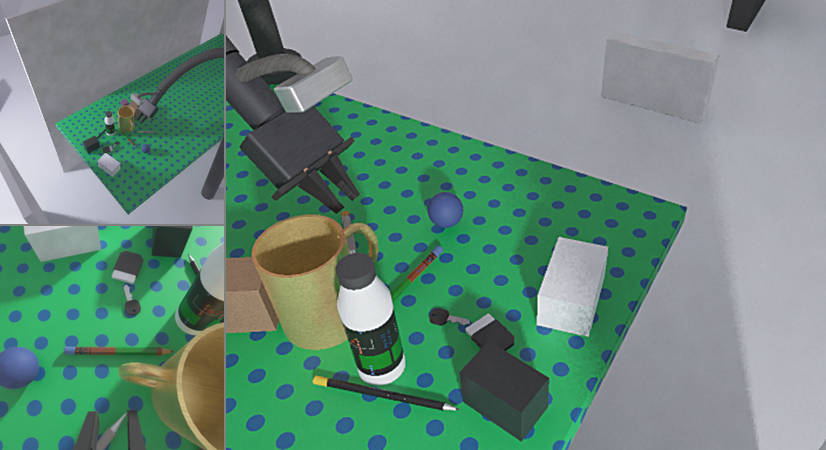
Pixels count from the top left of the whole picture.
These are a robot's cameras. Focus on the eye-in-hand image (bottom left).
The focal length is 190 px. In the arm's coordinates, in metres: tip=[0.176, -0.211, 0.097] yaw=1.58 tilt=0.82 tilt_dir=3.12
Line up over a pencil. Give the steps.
Pencil: pixel (115, 350)
Where the gripper would land if it went straight down: (117, 409)
Error right in the picture ≈ 0.001 m
Error up in the picture ≈ 0.062 m
Picture right, in the arm's axes = (cos(yaw), sin(yaw)) = (cos(1.58), sin(1.58)) = (-0.009, 1.000)
Picture up, in the arm's axes = (-sin(yaw), cos(yaw)) = (-1.000, -0.009)
Move = error right × picture right + error up × picture up = 0.001 × (-0.009, 1.000) + 0.062 × (-1.000, -0.009) = (-0.062, 0.000) m
Goal = tip + move = (0.176, -0.211) + (-0.062, 0.000) = (0.114, -0.211) m
Length of the move = √((-0.062)² + 0.000²) = 0.062 m
Lined up to begin with (within 0.02 m)? 0.062 ≥ 0.02, so no
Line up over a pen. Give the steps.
Pen: pixel (108, 436)
Where the gripper would land if it went straight down: (117, 409)
Error right in the picture ≈ -0.009 m
Error up in the picture ≈ -0.024 m
Picture right, in the arm's axes = (cos(yaw), sin(yaw)) = (cos(1.58), sin(1.58)) = (-0.009, 1.000)
Picture up, in the arm's axes = (-sin(yaw), cos(yaw)) = (-1.000, -0.009)
Move = error right × picture right + error up × picture up = -0.009 × (-0.009, 1.000) + (-0.024) × (-1.000, -0.009) = (0.024, -0.009) m
Goal = tip + move = (0.176, -0.211) + (0.024, -0.009) = (0.200, -0.220) m
Length of the move = √(0.024² + (-0.009)²) = 0.026 m
Lined up to begin with (within 0.02 m)? 0.026 ≥ 0.02, so no
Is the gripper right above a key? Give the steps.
Key: pixel (131, 303)
Where the gripper would land if it went straight down: (117, 409)
Error right in the picture ≈ 0.021 m
Error up in the picture ≈ 0.125 m
Picture right, in the arm's axes = (cos(yaw), sin(yaw)) = (cos(1.58), sin(1.58)) = (-0.009, 1.000)
Picture up, in the arm's axes = (-sin(yaw), cos(yaw)) = (-1.000, -0.009)
Move = error right × picture right + error up × picture up = 0.021 × (-0.009, 1.000) + 0.125 × (-1.000, -0.009) = (-0.125, 0.020) m
Goal = tip + move = (0.176, -0.211) + (-0.125, 0.020) = (0.051, -0.191) m
Length of the move = √((-0.125)² + 0.020²) = 0.127 m
Lined up (within 0.02 m)? 0.127 ≥ 0.02, so no
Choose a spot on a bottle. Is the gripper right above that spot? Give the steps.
Bottle: pixel (221, 280)
Where the gripper would land if it went straight down: (117, 409)
Error right in the picture ≈ 0.081 m
Error up in the picture ≈ 0.089 m
Picture right, in the arm's axes = (cos(yaw), sin(yaw)) = (cos(1.58), sin(1.58)) = (-0.009, 1.000)
Picture up, in the arm's axes = (-sin(yaw), cos(yaw)) = (-1.000, -0.009)
Move = error right × picture right + error up × picture up = 0.081 × (-0.009, 1.000) + 0.089 × (-1.000, -0.009) = (-0.090, 0.080) m
Goal = tip + move = (0.176, -0.211) + (-0.090, 0.080) = (0.086, -0.131) m
Length of the move = √((-0.090)² + 0.080²) = 0.120 m
Lined up (within 0.02 m)? 0.120 ≥ 0.02, so no
